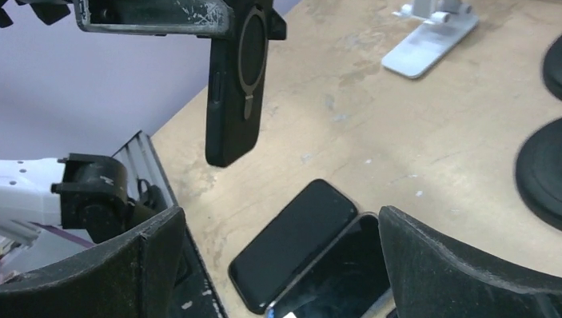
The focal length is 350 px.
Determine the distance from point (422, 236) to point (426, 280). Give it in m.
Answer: 0.013 m
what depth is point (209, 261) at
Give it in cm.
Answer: 41.8 cm
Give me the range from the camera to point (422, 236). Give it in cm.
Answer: 10.4 cm
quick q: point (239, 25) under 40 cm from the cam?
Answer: Yes
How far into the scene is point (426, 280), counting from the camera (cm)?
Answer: 9.9 cm
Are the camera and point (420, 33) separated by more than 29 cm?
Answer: Yes
